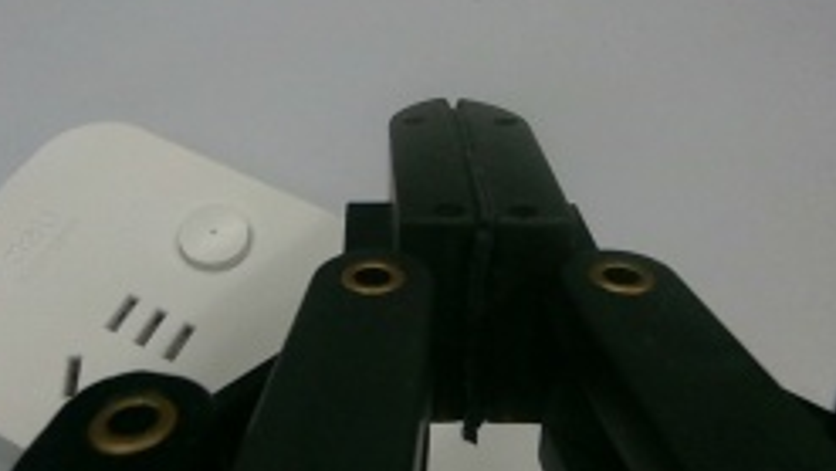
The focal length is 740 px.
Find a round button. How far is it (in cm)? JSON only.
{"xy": [211, 238], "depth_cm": 14.9}
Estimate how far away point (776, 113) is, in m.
0.225
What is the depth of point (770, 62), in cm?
23.8
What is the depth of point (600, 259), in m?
0.080
